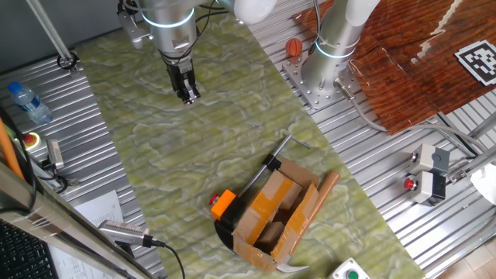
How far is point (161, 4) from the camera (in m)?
0.631
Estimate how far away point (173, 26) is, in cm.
68.8
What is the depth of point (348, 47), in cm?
104.6
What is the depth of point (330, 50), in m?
1.061
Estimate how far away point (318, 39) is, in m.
1.081
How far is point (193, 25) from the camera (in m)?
0.723
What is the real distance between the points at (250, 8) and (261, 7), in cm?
2.6
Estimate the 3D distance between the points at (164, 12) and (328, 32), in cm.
53.5
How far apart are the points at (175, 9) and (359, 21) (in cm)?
53.3
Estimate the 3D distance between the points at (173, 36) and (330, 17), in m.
0.487
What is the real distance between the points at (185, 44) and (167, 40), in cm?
4.0
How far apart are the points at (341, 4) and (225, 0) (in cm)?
41.3
